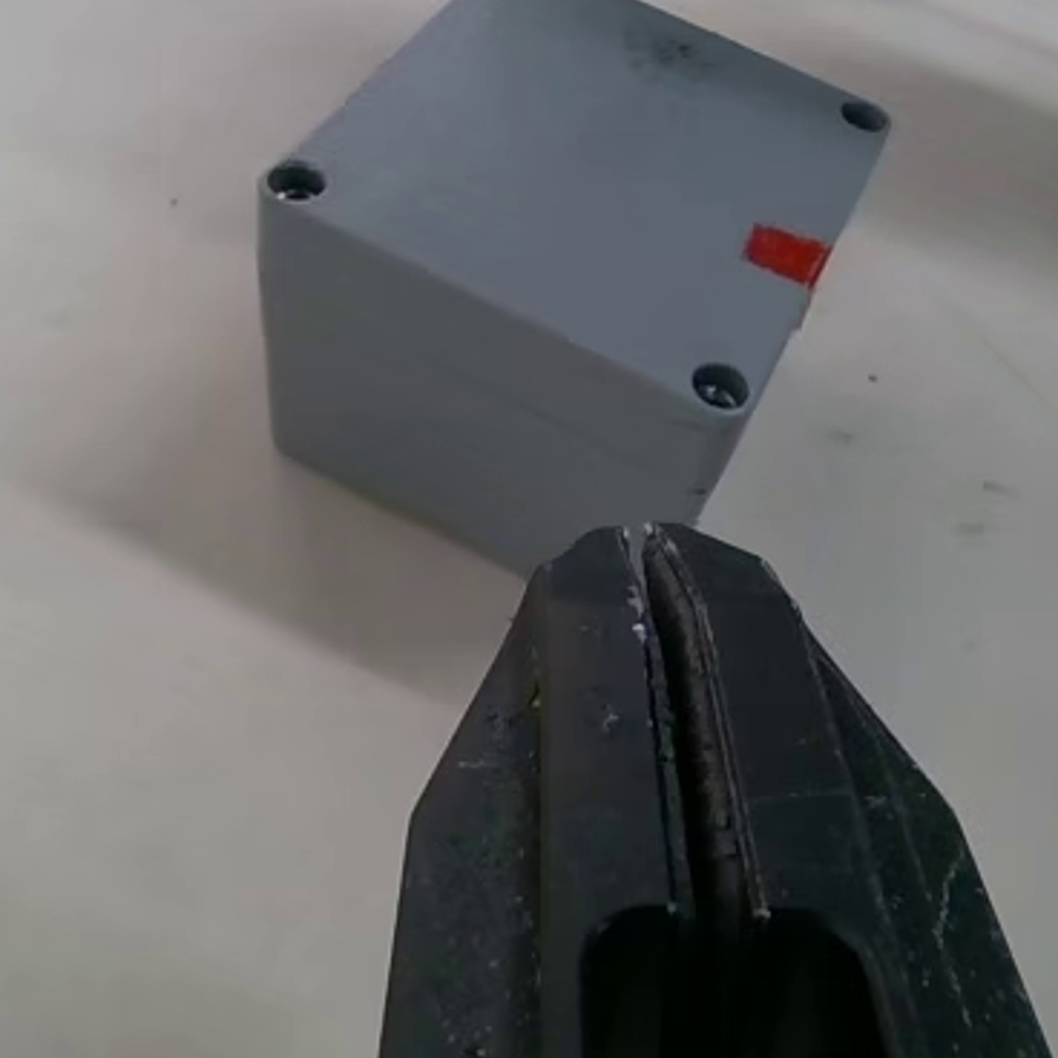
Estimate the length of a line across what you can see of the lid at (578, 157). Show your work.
Actual size: about 6.9 cm
Edge pixels: (386, 68), (819, 269)
Size in pixels = sqrt((819 - 386)^2 + (269 - 68)^2) = 477 px
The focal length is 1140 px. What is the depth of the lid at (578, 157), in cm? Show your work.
Depth = focal length * actual size / size in pixels = 1140 * 6.9 / 477 = 16.5 cm
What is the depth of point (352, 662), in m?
0.168
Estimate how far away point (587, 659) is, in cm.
7.3
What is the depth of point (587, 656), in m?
0.073
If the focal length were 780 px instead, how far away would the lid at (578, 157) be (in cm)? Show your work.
Depth = focal length * actual size / size in pixels = 780 * 6.9 / 477 = 11.3 cm
